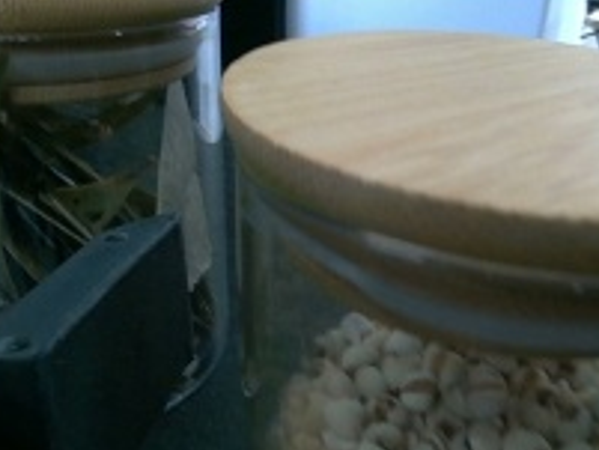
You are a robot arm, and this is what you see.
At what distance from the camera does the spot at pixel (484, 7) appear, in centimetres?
Looks like 159.4 centimetres.
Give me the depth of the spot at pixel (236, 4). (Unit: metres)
It's 1.571 metres away.
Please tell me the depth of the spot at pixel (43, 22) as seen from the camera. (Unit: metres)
Its depth is about 0.098 metres.
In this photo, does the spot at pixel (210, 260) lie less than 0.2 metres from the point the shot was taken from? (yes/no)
Yes.
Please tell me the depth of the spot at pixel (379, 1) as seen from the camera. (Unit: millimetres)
Approximately 1714 millimetres.
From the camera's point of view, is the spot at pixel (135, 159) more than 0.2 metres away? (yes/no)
No.
